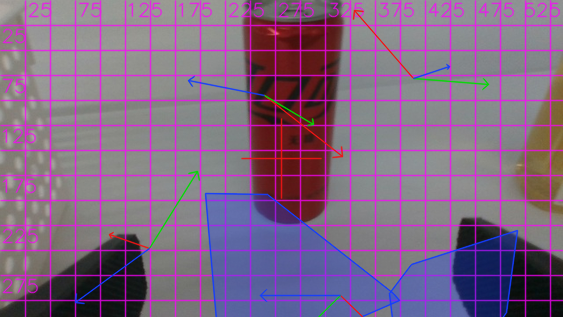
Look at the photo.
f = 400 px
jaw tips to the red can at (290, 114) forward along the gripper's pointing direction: 12 cm
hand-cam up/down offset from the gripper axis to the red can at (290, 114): up 1 cm
